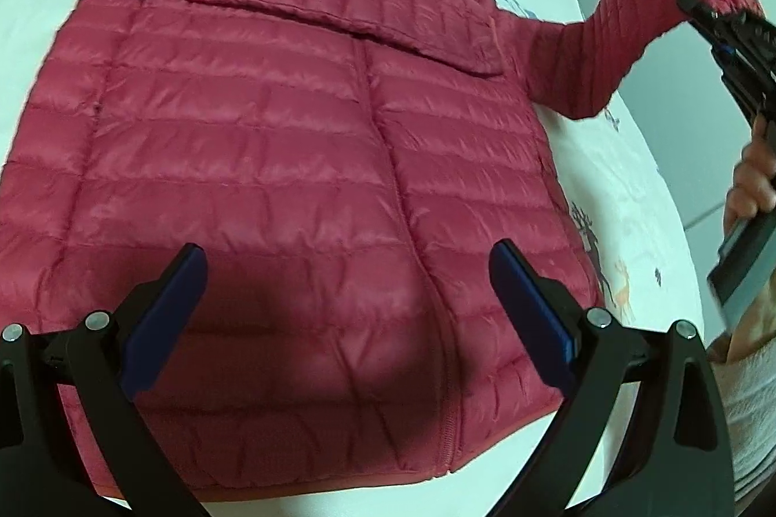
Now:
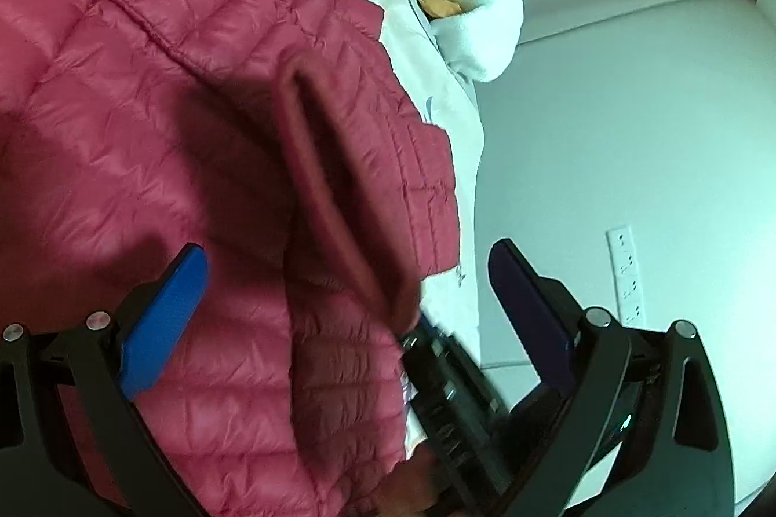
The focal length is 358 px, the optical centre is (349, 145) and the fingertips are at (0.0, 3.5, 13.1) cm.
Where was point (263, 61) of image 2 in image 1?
out of view
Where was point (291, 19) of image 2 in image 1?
out of view
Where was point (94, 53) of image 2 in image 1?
[150, 19]
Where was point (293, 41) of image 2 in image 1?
out of view
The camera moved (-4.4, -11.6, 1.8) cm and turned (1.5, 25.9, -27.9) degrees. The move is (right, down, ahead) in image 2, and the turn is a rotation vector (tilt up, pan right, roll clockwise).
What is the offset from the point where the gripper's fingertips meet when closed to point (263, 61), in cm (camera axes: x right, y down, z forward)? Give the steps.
Match in image 1: out of view, so can't triangulate
Depth by eye ≈ 21.2 cm
Right of the camera ≈ -5.3 cm
Down from the camera ≈ -5.2 cm
From the fingertips = (right, down, depth) - fingertips = (-5.3, -5.2, 21.2) - (0.0, 3.5, 13.1) = (-5.3, -8.7, 8.1) cm
Between the fingers? no
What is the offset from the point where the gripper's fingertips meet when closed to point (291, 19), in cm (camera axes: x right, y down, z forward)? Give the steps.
Match in image 1: out of view, so can't triangulate
Depth by eye ≈ 24.2 cm
Right of the camera ≈ -4.2 cm
Down from the camera ≈ -9.0 cm
From the fingertips = (right, down, depth) - fingertips = (-4.2, -9.0, 24.2) - (0.0, 3.5, 13.1) = (-4.2, -12.5, 11.1) cm
Between the fingers? no
